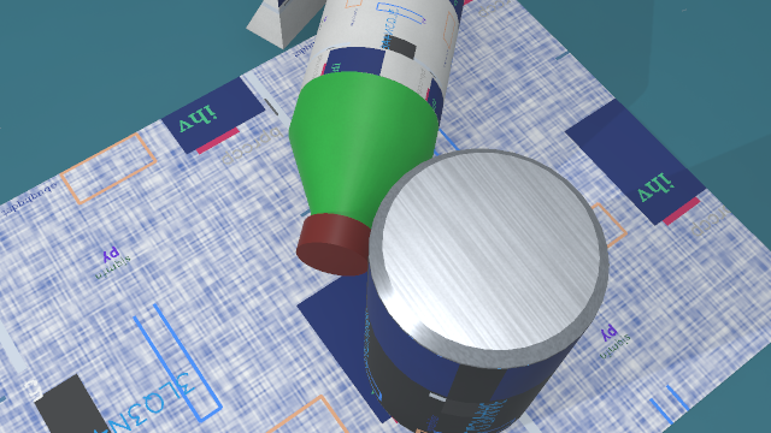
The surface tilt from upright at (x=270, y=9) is 0 degrees.
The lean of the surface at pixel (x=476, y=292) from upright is 90 degrees.
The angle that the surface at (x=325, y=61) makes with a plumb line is 50 degrees.
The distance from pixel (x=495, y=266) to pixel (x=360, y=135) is 10.3 centimetres.
